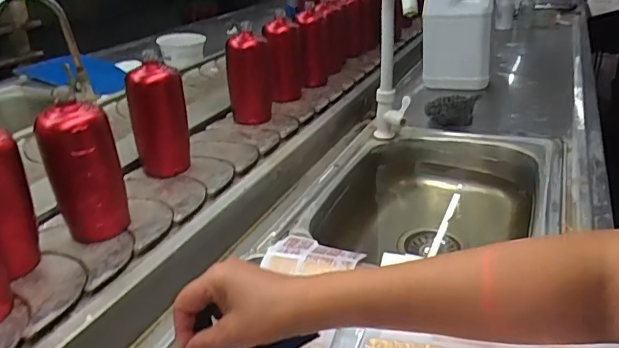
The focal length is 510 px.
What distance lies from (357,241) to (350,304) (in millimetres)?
535

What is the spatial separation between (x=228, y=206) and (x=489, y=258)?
16.93 inches

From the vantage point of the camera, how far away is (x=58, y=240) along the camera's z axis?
66.0 centimetres

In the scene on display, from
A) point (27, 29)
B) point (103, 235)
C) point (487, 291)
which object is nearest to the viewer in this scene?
point (487, 291)

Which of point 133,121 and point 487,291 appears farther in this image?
point 133,121

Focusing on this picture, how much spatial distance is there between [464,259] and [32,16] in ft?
6.51

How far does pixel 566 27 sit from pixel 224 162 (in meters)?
1.58

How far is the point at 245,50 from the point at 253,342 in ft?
2.14

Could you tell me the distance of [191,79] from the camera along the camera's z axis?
1383 mm

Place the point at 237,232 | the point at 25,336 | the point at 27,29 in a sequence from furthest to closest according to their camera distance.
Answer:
1. the point at 27,29
2. the point at 237,232
3. the point at 25,336

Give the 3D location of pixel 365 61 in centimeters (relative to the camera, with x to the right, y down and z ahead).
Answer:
(15.9, -31.9, 144.7)

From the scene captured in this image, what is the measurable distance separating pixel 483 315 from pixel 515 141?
1.914 ft

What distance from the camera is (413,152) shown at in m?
0.98

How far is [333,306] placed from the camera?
413 millimetres

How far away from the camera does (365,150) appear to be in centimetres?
95.3

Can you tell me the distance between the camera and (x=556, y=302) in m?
0.37

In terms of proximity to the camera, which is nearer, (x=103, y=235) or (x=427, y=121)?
(x=103, y=235)

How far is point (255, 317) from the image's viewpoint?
1.342 feet

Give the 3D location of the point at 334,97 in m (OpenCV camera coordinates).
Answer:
(0.056, -0.171, 1.145)

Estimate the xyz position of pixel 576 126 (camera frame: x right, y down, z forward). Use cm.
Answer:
(49.9, -8.9, 95.7)

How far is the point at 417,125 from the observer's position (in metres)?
1.00

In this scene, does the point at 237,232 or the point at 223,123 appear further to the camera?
the point at 223,123

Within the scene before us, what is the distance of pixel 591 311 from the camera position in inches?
14.22
